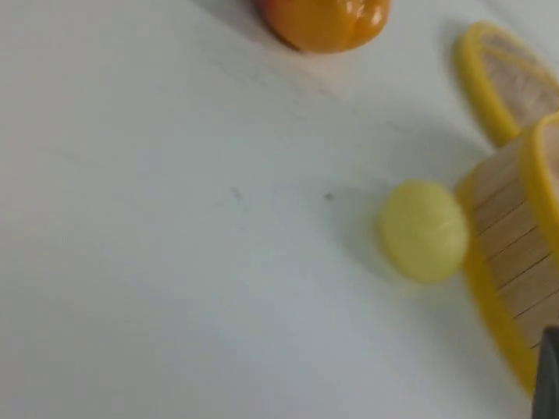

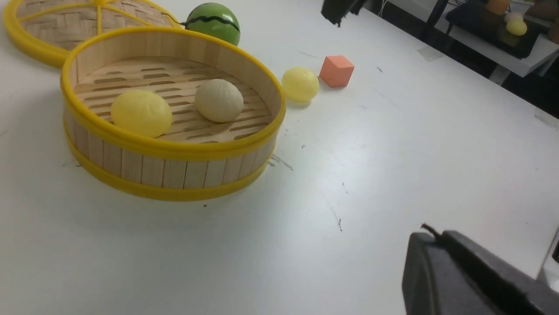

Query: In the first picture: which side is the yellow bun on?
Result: right
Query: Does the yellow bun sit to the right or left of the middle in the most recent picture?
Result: left
